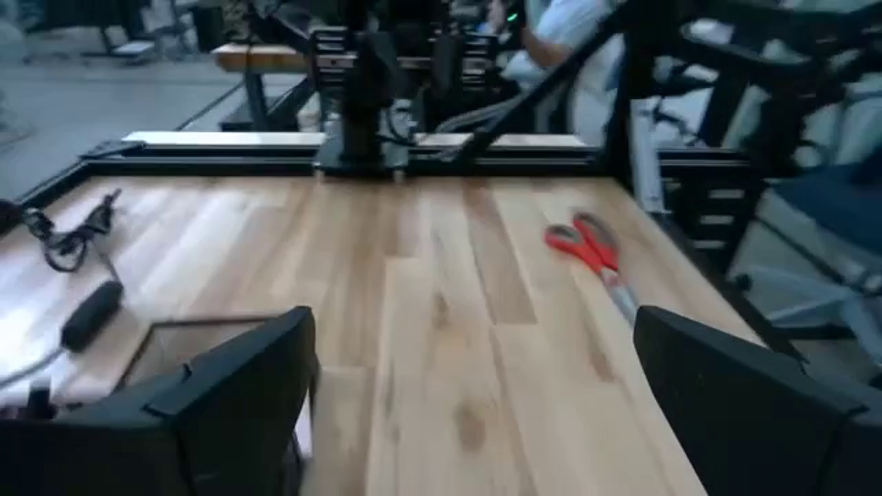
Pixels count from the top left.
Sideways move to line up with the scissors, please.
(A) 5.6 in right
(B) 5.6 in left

A

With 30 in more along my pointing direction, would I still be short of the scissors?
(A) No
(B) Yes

A

